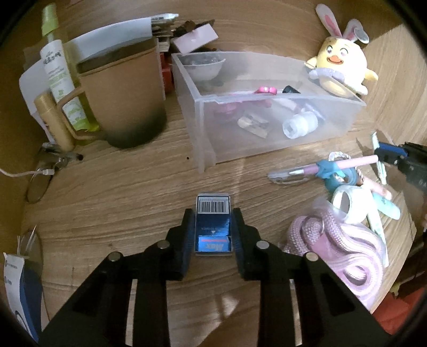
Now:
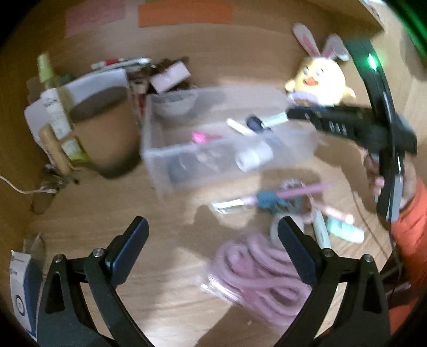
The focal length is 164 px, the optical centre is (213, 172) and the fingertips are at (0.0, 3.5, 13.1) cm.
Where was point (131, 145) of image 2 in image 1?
[155, 106]
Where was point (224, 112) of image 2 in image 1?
[252, 81]
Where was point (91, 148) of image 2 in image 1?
[102, 107]
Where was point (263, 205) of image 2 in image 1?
[323, 175]
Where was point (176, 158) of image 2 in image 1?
[224, 115]
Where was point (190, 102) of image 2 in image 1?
[217, 67]
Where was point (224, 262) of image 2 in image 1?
[302, 241]
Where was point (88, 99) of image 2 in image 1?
[102, 50]
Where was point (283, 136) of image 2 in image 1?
[328, 103]
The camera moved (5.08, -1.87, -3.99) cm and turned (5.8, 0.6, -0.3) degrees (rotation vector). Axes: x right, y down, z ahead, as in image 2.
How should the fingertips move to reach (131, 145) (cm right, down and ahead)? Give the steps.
In image 1: (155, 106)
Lens distortion: too large to triangulate
Depth by eye: about 21.2 cm
Right of the camera: about -11.6 cm
Down from the camera: about -3.9 cm
From the fingertips = (right, down, depth) - fingertips = (-11.6, -3.9, 21.2) - (0.0, 3.5, 13.1) = (-11.6, -7.4, 8.1) cm
Between the fingers? no
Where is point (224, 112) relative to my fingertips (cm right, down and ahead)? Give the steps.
In image 1: (252, 81)
Lens distortion: too large to triangulate
Depth by eye: about 31.3 cm
Right of the camera: about 2.1 cm
Down from the camera: about -12.1 cm
From the fingertips = (right, down, depth) - fingertips = (2.1, -12.1, 31.3) - (0.0, 3.5, 13.1) = (2.1, -15.6, 18.2) cm
Between the fingers? no
